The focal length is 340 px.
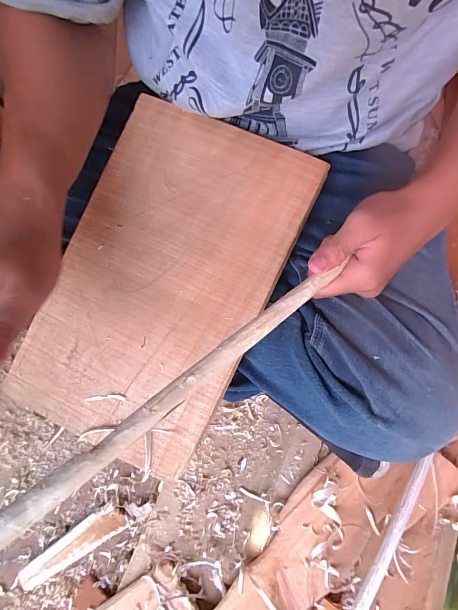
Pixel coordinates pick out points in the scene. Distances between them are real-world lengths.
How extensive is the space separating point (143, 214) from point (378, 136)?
0.246 m

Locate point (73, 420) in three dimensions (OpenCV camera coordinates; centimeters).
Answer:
(-14.5, 10.8, 32.8)

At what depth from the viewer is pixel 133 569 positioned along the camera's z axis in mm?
435

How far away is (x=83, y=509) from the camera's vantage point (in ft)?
1.499

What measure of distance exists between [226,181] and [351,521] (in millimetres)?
424

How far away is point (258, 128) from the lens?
0.347 meters

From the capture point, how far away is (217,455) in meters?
0.468

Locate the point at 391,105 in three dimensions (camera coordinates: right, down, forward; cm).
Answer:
(14.4, -17.6, 30.0)

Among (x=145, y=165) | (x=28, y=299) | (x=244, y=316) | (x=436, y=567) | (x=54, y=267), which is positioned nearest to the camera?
(x=28, y=299)

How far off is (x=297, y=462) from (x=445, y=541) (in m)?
0.203

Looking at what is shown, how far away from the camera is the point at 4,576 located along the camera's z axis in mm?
444

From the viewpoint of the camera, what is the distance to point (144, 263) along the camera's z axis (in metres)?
0.331

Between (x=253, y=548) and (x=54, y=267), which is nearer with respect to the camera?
(x=54, y=267)

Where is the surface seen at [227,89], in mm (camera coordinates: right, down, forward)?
(-1, -179, 286)

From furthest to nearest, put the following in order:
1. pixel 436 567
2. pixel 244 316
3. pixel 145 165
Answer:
pixel 436 567 > pixel 145 165 > pixel 244 316

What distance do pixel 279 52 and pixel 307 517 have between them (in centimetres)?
48.7

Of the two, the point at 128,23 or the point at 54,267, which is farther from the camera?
the point at 128,23

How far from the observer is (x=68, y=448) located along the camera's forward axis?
1.560 ft

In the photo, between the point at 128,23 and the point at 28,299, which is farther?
the point at 128,23

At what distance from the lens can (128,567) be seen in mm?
437

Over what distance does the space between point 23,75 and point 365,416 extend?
0.369 metres

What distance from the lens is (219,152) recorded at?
0.329 meters

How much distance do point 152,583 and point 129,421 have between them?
366 mm
